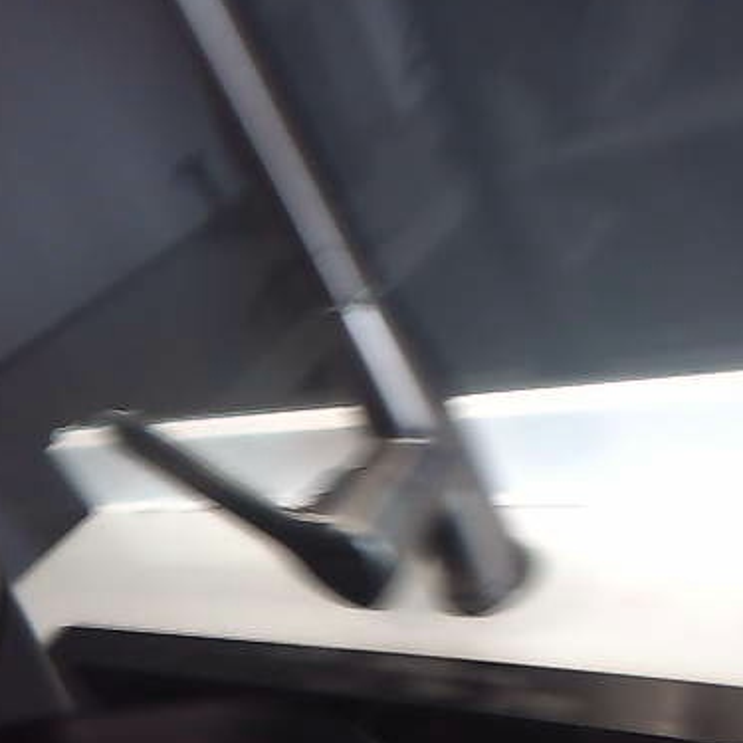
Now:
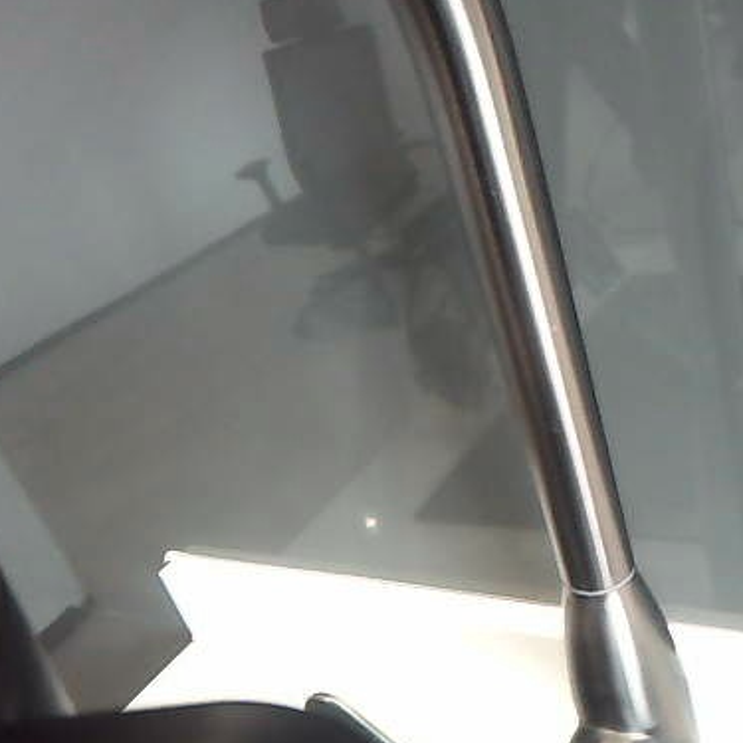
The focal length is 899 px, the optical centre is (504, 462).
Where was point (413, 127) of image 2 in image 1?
out of view
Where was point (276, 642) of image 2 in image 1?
[150, 495]
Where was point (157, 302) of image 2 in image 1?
out of view
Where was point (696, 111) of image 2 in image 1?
out of view
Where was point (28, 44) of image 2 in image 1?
out of view
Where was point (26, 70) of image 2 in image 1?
out of view
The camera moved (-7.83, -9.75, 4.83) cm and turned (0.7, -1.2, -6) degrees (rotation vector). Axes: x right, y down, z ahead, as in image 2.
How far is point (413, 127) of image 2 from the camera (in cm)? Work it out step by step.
Match in image 1: out of view, so can't triangulate
Depth by eye ≈ 31.6 cm
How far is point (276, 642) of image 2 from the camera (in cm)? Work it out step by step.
Match in image 1: (150, 495)
Lens distortion: small
Corrected for the turn = (150, 495) rotated by (-0.7, 1.2, 6) degrees = (169, 470)
Shift in y = 470 - 642 = -172 px
Pixels from centre = 470 - 462 = 8 px
Depth = (focal length * move down - pixels from centre * move ahead) / shift = (899 * (-9.75) - 8 * 4.83) / (-172) = (-8765.25 - 38.64) / (-172) = -8803.89 / (-172) = 51.2 cm
